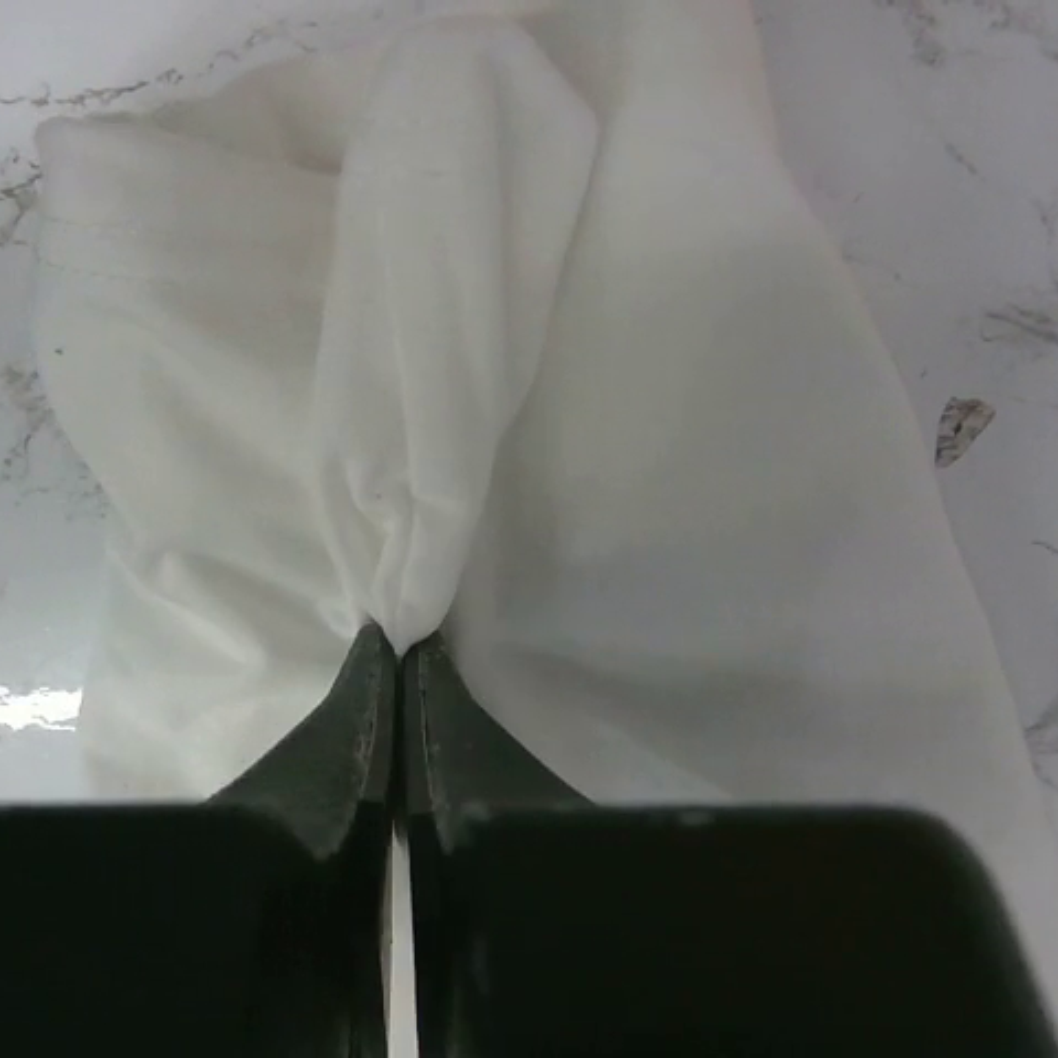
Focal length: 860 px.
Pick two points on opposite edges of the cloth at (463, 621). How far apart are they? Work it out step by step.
Real span ≈ 16.2 cm
Edges: (82, 725), (935, 494)
Span in pixels = √((935 − 82)² + (725 − 494)²) = 884 px
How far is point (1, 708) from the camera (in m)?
0.186
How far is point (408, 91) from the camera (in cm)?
13.8
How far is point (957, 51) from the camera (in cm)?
12.4
